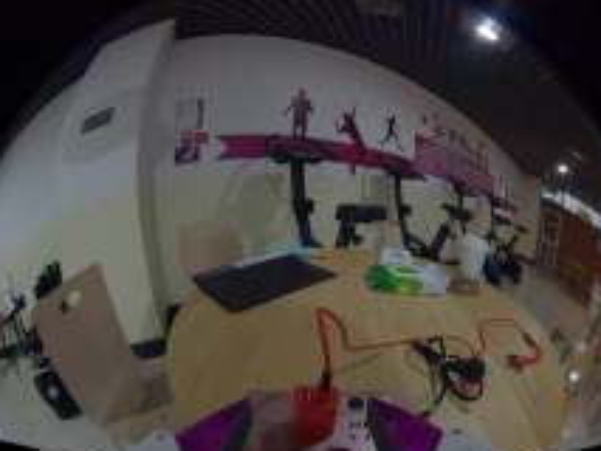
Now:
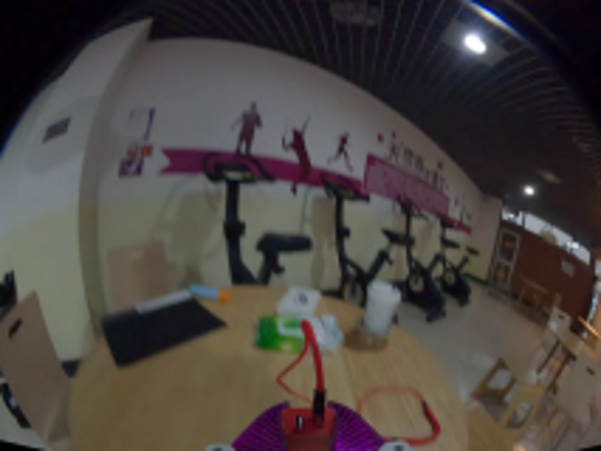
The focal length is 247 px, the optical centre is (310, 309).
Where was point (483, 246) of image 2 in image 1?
[530, 225]
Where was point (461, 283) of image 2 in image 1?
[512, 261]
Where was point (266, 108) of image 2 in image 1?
[315, 95]
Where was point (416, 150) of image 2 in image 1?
[458, 131]
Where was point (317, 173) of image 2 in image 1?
[372, 153]
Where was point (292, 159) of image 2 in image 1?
[346, 141]
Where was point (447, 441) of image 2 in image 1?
[548, 362]
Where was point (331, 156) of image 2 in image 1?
[382, 138]
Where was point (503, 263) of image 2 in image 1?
[548, 243]
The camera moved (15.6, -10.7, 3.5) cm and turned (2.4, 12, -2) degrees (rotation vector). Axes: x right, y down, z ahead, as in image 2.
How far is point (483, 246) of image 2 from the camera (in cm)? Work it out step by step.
Same point in image 1: (530, 225)
Lens distortion: too large to triangulate
Depth ≈ 577.6 cm
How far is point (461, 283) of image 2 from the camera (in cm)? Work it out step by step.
Same point in image 1: (512, 261)
Lens distortion: too large to triangulate
Depth ≈ 375.8 cm
